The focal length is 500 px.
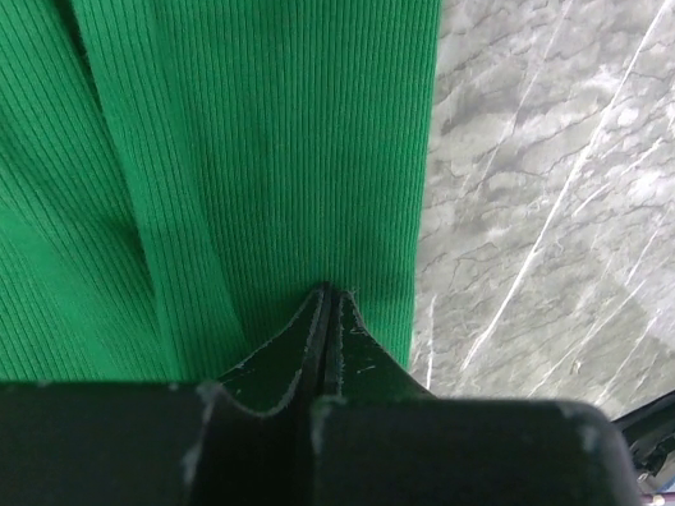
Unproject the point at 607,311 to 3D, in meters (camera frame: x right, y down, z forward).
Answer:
(0.131, 0.028, 0.237)

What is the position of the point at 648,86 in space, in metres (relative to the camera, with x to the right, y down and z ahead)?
(0.110, -0.059, 0.169)

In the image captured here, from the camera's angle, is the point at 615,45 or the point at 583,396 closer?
the point at 615,45

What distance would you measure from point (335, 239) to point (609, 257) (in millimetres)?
138

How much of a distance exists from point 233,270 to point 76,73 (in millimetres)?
60

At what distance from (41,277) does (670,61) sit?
0.205 metres

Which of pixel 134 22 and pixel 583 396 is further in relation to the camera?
pixel 583 396

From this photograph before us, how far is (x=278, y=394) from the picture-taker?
75 millimetres

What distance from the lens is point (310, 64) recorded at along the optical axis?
11.7cm

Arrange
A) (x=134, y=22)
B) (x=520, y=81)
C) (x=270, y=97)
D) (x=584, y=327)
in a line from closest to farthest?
(x=134, y=22)
(x=270, y=97)
(x=520, y=81)
(x=584, y=327)

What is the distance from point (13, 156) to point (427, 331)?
5.45 inches

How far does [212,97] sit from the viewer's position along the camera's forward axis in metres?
0.111

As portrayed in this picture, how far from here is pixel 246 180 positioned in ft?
0.409

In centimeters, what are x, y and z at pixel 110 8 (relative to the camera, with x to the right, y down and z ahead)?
(-4.3, -4.6, 9.4)

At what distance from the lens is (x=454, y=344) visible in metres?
0.196

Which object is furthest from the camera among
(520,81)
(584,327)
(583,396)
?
(583,396)

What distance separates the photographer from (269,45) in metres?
0.111

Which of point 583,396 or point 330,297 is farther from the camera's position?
point 583,396

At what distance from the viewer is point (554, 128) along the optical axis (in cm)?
16.0

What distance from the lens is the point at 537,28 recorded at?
0.137 m

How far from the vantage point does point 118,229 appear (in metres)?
0.118

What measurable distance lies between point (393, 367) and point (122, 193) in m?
0.072
